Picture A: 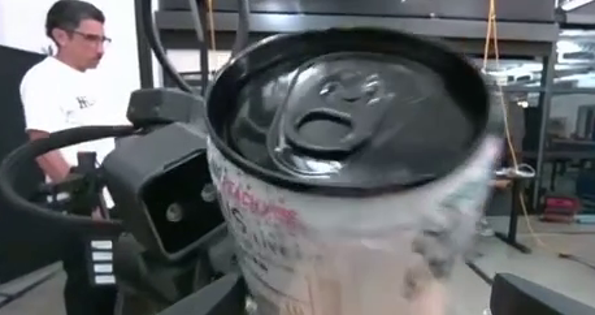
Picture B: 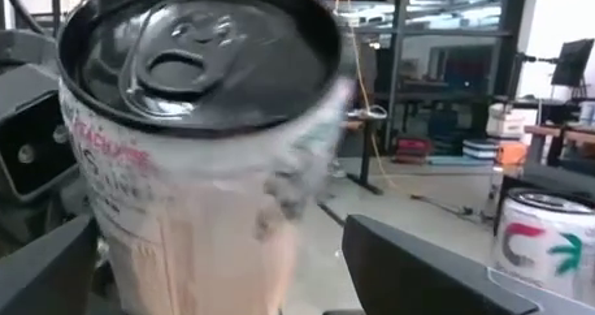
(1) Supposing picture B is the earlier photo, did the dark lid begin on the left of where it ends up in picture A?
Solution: yes
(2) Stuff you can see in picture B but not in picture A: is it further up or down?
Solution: down
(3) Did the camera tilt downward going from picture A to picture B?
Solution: yes
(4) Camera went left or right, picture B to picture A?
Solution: left
